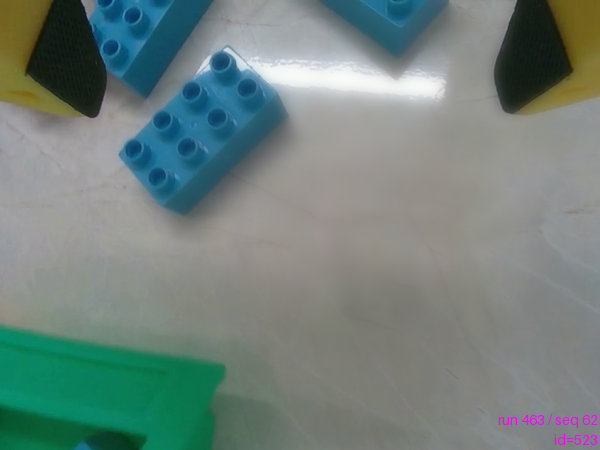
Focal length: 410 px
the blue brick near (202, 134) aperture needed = 3.5 cm
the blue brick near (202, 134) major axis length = 6.1 cm
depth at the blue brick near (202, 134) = 15.9 cm
